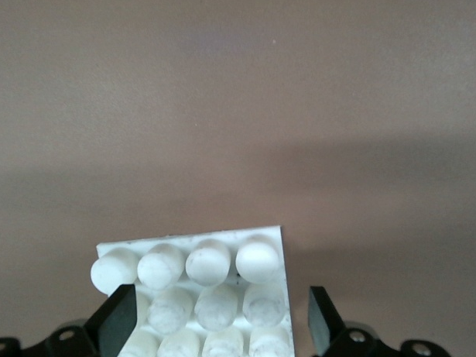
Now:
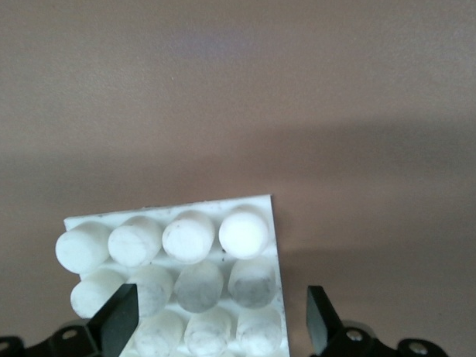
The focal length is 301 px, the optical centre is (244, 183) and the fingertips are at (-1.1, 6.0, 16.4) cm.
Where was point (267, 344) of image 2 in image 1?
out of view
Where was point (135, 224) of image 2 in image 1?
[161, 251]
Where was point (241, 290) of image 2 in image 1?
[254, 311]
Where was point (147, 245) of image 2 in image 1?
[172, 271]
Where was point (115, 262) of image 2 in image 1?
[143, 285]
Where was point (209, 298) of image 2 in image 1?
[226, 318]
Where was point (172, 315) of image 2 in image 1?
[191, 333]
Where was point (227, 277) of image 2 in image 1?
[241, 298]
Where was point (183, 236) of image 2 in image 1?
[204, 263]
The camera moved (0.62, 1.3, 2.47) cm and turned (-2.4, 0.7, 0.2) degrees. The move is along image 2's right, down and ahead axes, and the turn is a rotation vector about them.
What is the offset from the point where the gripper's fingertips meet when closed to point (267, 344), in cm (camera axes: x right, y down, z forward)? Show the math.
Match in image 1: out of view, so can't triangulate
Estimated depth ~ 17.3 cm
Right of the camera = (x - centre x) * depth / focal length = (267 - 244) * 17.3 / 301 = 1.3 cm
Down from the camera = (y - centre y) * depth / focal length = (344 - 183) * 17.3 / 301 = 9.3 cm
Offset = (right, down, depth) - fingertips = (1.3, 9.3, 17.3) - (-1.1, 6.0, 16.4) = (2.4, 3.3, 0.9) cm
If I closed now, would that point be between the fingertips? no
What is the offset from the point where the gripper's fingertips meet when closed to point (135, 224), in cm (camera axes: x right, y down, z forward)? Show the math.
Match in image 1: (161, 251)
Lens distortion: small
Corrected for the turn = (161, 251) rotated by (2.4, -0.7, -0.2) degrees = (158, 238)
Disparity in x = 158 - 135 = 23 px
Pixels from centre = 158 - 244 = -86 px
Depth = (focal length * move right - pixels from centre * move ahead) / disparity = (301 * 0.62 - (-86) * 2.47) / 23 = (186.62 - (-212.42)) / 23 = 399.04 / 23 = 17.3 cm
Right of the camera = (x - centre x) * depth / focal length = (135 - 244) * 17.3 / 301 = -6.3 cm
Down from the camera = (y - centre y) * depth / focal length = (224 - 183) * 17.3 / 301 = 2.4 cm
Offset = (right, down, depth) - fingertips = (-6.3, 2.4, 17.3) - (-1.1, 6.0, 16.4) = (-5.2, -3.6, 0.9) cm
If I closed now, would that point be between the fingertips? no
